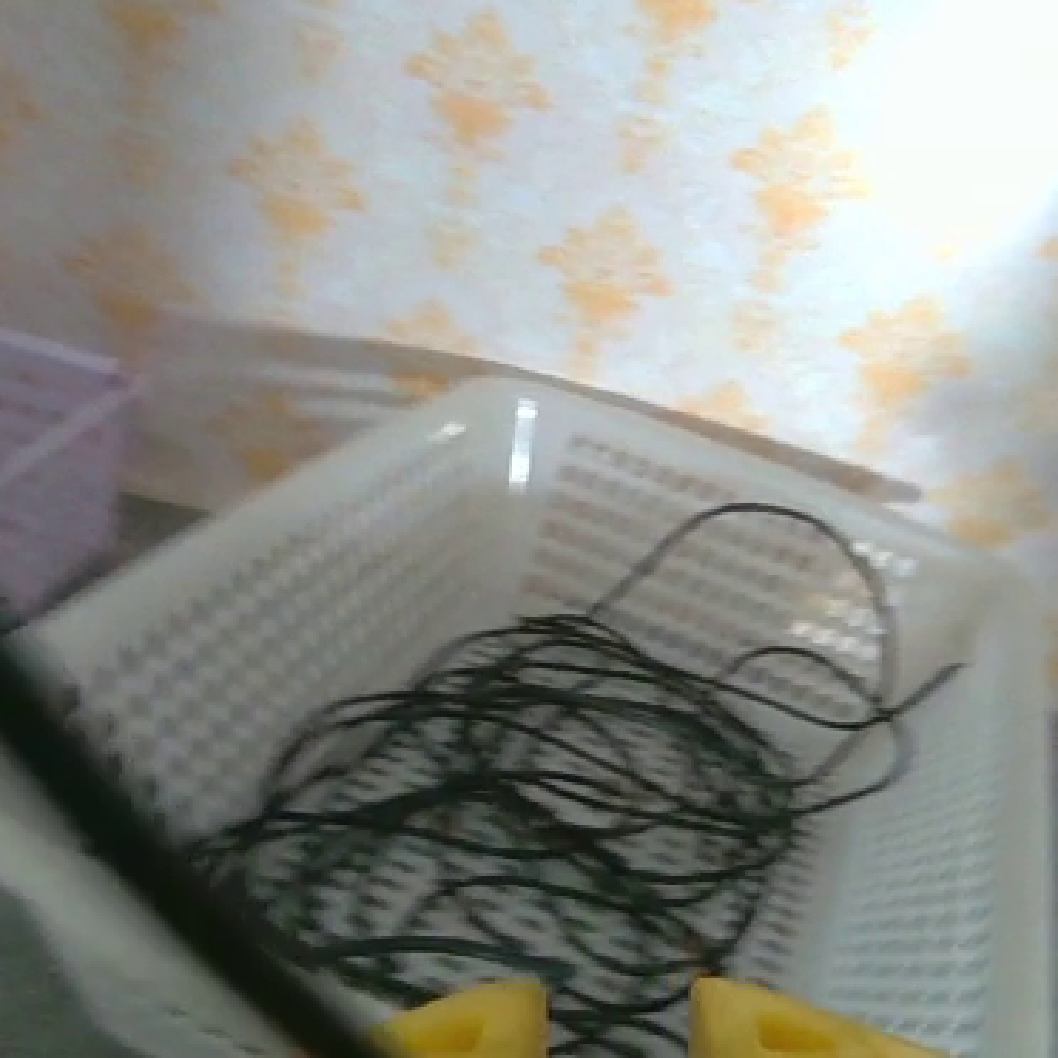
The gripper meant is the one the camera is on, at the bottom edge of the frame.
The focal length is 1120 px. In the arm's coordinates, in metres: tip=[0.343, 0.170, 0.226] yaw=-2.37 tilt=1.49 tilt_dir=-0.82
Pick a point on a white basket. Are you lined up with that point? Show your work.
White basket: at (922, 854)
Spot straight below the gripper: below the picture
Offset right in the picture ~ 0.135 m
Offset up in the picture ~ 0.212 m
Picture right, in the arm's axes = (cos(yaw), sin(yaw)) = (cos(-2.37), sin(-2.37)) = (-0.717, -0.697)
Picture up, in the arm's axes = (-sin(yaw), cos(yaw)) = (0.697, -0.717)
Move = offset right * picture right + offset up * picture up = 0.135 * (-0.717, -0.697) + 0.212 * (0.697, -0.717) = (0.051, -0.246) m
Target = tip + move = (0.343, 0.170) + (0.051, -0.246) = (0.394, -0.076) m
Distance to move = sqrt(0.051**2 + (-0.246)**2) = 0.251 m
Lined up (within 0.02 m)? 0.251 >= 0.02, so no
